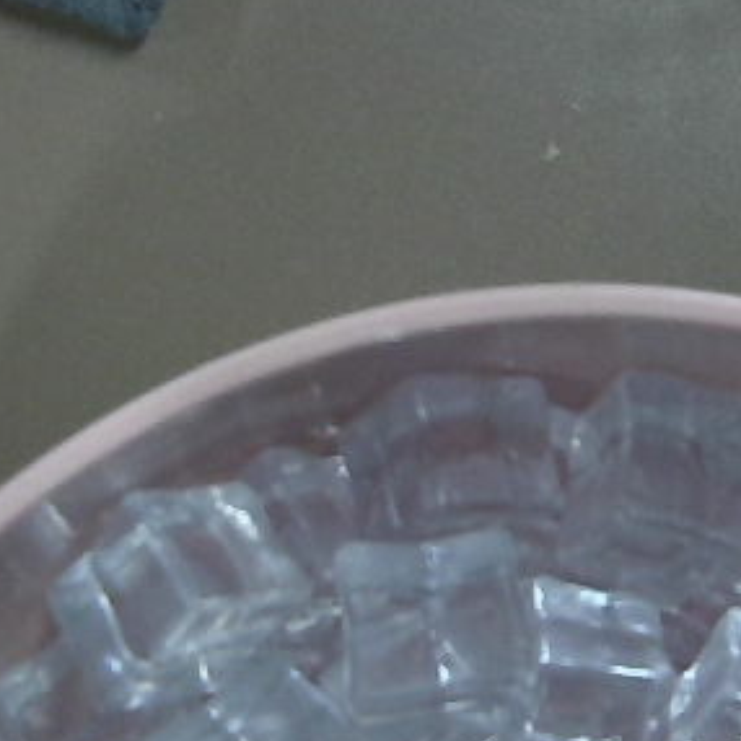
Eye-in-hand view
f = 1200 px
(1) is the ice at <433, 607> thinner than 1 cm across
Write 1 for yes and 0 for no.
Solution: 0
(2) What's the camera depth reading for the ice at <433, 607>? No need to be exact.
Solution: 16 cm.
